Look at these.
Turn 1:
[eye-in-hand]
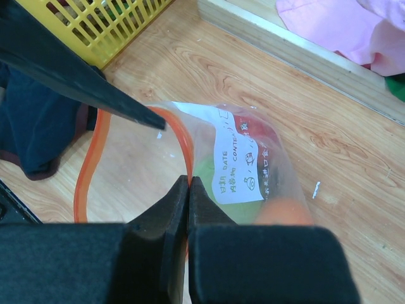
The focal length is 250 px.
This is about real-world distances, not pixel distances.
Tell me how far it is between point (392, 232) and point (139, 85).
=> 17.4 inches.
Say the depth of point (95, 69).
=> 16.3 inches.
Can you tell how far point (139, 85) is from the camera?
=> 17.2 inches.
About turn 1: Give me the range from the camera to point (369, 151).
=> 14.0 inches.
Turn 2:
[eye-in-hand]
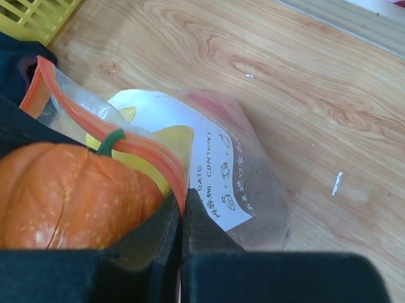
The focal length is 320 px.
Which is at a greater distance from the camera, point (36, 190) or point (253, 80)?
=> Point (253, 80).
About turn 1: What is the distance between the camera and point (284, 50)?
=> 15.2 inches.
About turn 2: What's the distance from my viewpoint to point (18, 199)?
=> 4.5 inches.
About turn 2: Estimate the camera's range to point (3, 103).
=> 4.7 inches.
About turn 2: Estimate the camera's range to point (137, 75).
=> 16.4 inches.
